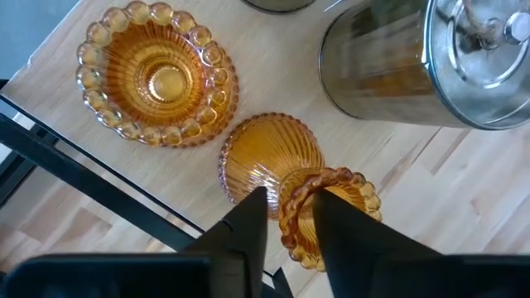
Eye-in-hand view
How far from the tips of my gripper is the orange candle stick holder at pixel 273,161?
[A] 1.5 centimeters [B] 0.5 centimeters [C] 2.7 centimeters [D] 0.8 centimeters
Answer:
C
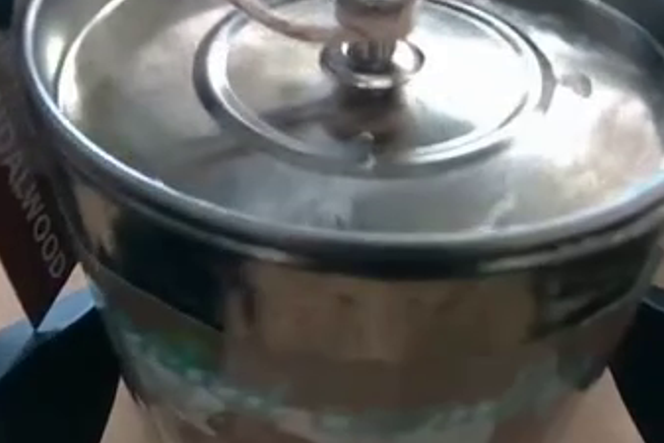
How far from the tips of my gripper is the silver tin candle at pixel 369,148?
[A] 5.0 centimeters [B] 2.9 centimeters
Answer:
A
